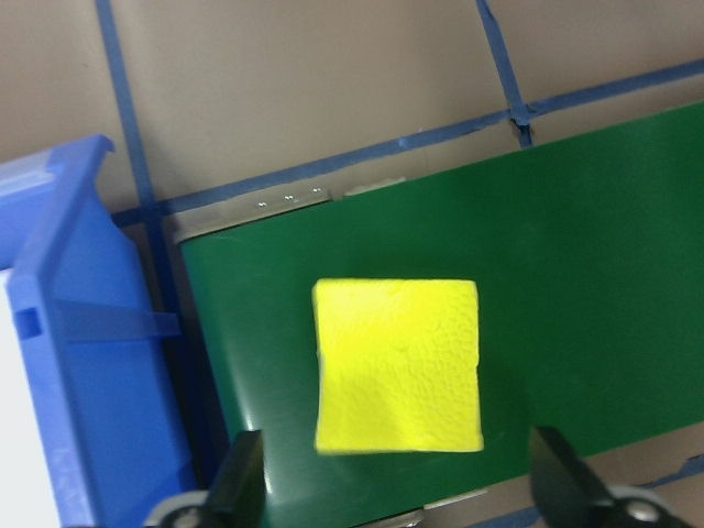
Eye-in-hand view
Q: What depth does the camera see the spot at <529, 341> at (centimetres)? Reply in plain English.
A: Looks like 23.9 cm.
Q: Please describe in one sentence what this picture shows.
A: The picture shows a yellow block on a flat green surface, with a blue plastic container to the left, blue lines on the brown surface behind, and dark gripper fingers at the bottom edge.
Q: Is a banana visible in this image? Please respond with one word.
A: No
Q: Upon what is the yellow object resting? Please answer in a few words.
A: On a flat green surface
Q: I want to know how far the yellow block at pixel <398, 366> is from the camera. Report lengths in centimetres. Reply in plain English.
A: Roughly 22.0 cm.
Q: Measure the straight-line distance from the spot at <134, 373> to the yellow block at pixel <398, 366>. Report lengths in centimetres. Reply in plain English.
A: roughly 12.7 cm
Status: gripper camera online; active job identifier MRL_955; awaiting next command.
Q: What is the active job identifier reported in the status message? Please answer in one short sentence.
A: The active job identifier is MRL_955.
